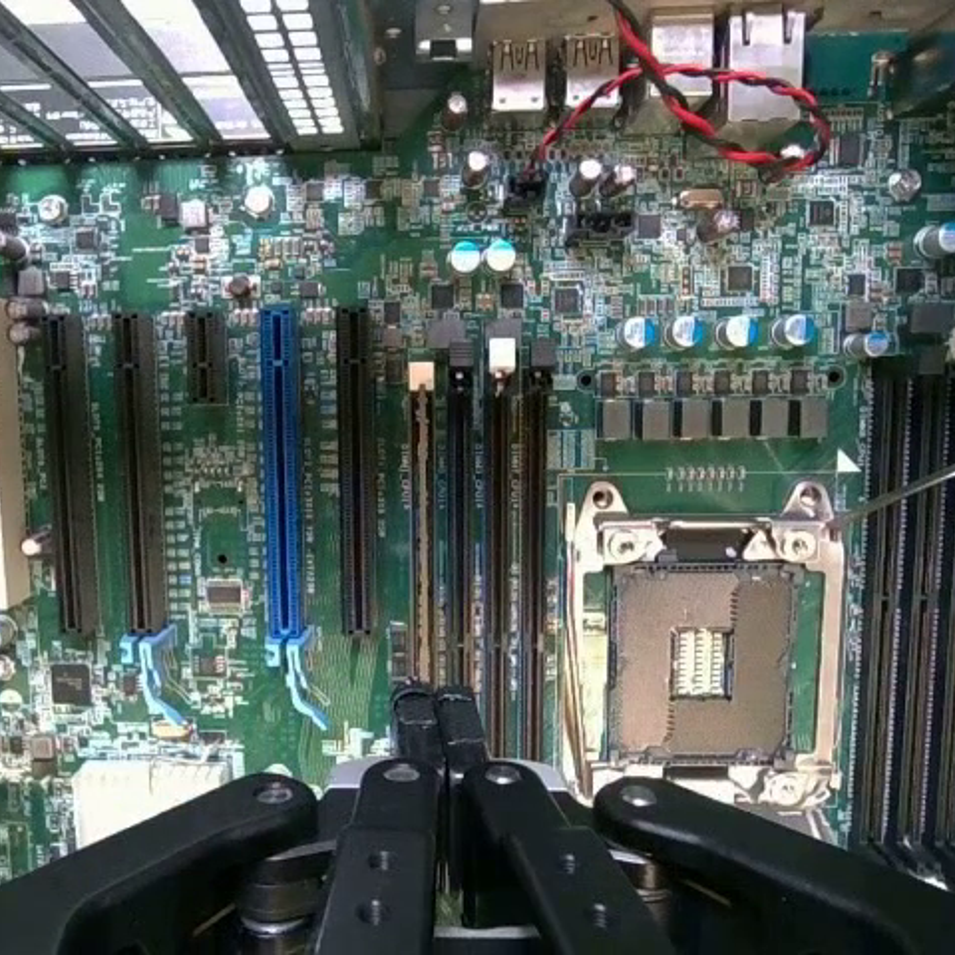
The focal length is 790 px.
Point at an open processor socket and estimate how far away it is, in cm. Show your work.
Location: (701, 667)
Endpoints: (568, 645), (840, 645)
Size in pixels = 840 - 568 = 272 px
Physical size ≈ 7.5 cm
Distance from the camera = focal length · physical size / size in pixels = 790 · 7.5 / 272 = 21.8 cm
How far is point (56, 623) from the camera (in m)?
0.23
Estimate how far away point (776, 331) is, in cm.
20.6
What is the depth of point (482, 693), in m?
0.22
